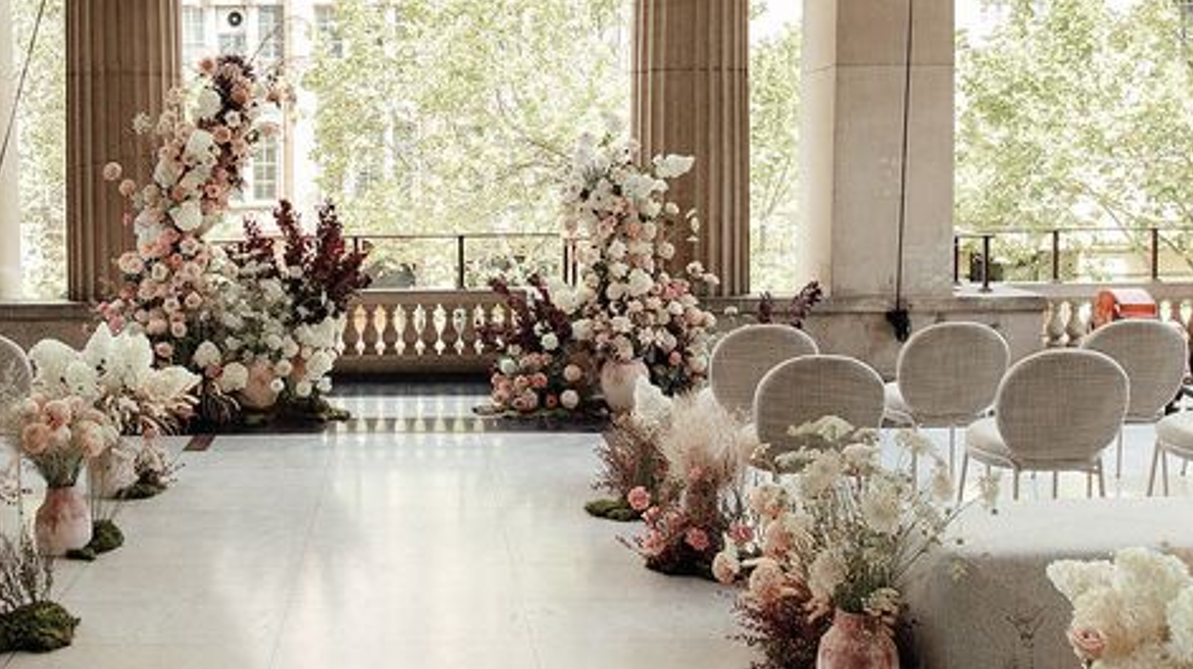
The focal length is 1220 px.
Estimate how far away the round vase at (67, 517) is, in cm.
590.2
